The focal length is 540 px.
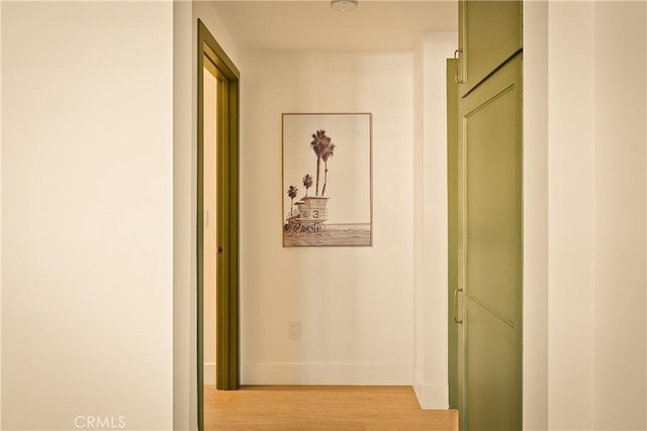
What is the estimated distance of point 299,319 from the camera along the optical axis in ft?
12.6

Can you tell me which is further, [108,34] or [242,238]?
[242,238]

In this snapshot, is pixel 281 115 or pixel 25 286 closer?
pixel 25 286

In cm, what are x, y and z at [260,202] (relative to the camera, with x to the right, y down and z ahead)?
(-45, -9, 384)

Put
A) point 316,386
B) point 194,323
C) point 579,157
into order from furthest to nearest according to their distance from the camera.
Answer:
point 316,386 → point 194,323 → point 579,157

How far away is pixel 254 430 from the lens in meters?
3.08

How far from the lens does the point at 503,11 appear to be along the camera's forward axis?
1.65 metres

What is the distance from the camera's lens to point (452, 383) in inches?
136

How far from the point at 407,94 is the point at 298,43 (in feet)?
2.73

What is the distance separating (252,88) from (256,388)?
2096mm

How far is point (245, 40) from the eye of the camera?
11.7 feet

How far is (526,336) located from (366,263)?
2382mm

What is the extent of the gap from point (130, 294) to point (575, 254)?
3.85ft

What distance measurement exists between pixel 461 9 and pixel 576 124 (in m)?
1.03

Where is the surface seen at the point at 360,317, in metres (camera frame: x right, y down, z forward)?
(0.26, 0.72, 3.85)

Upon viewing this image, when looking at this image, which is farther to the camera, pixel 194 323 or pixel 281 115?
pixel 281 115

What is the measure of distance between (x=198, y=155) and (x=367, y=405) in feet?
6.36

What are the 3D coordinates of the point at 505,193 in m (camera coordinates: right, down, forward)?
(0.55, -0.07, 1.65)

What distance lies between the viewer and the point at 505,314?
1652mm

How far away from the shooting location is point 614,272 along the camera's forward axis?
4.14 ft

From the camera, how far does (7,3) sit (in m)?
1.50

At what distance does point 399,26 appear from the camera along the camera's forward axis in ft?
10.8

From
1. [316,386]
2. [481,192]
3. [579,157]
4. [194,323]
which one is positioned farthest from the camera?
[316,386]
